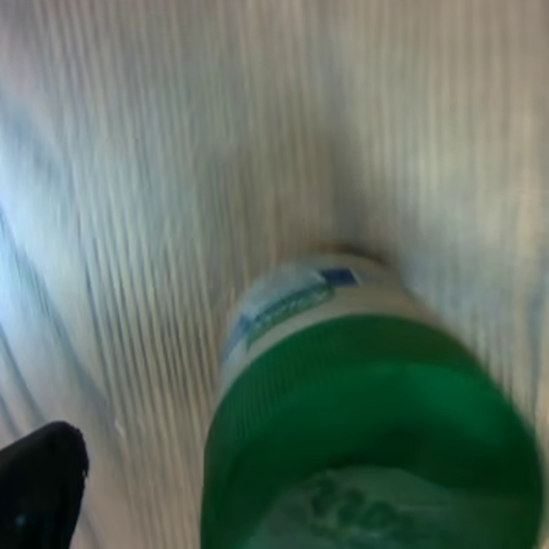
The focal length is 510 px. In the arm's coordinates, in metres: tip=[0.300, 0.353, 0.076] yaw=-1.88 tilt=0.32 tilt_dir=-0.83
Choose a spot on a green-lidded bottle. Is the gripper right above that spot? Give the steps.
Green-lidded bottle: pixel (372, 453)
Going straight down, the gripper lands at: (344, 452)
Offset right in the picture ≈ 0.004 m
Offset up in the picture ≈ 0.002 m
Picture right, in the arm's axes = (cos(yaw), sin(yaw)) = (cos(-1.88), sin(-1.88)) = (-0.304, -0.953)
Picture up, in the arm's axes = (-sin(yaw), cos(yaw)) = (0.953, -0.304)
Move = offset right × picture right + offset up × picture up = 0.004 × (-0.304, -0.953) + 0.002 × (0.953, -0.304) = (0.001, -0.004) m
Goal = tip + move = (0.300, 0.353) + (0.001, -0.004) = (0.301, 0.349) m
Length of the move = √(0.001² + (-0.004)²) = 0.004 m
Lined up (within 0.02 m)? 0.004 < 0.02, so yes
